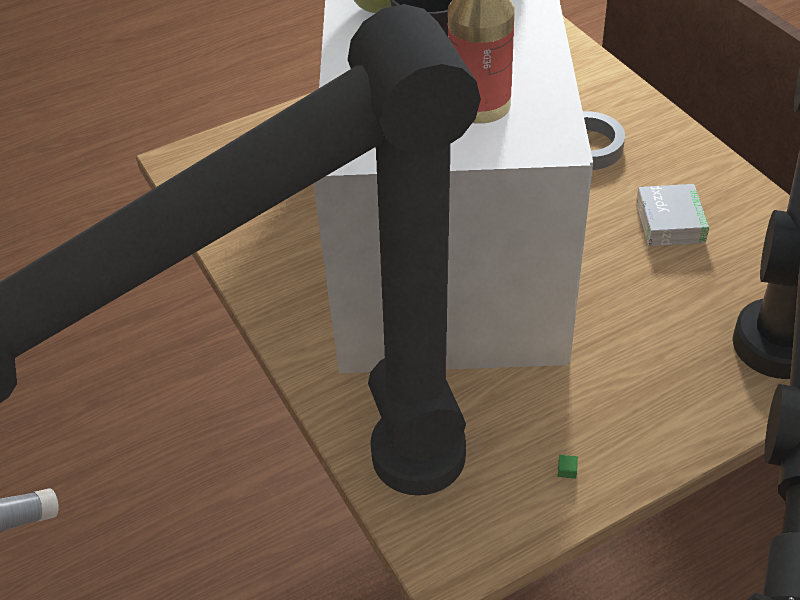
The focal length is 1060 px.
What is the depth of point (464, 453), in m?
1.15
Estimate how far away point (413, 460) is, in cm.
113.2
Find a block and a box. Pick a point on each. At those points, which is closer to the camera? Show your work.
Block: pixel (567, 466), depth: about 114.6 cm
Box: pixel (672, 215), depth: about 138.5 cm
Comparison: 114.6 < 138.5
Closer: block
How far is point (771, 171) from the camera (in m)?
1.66
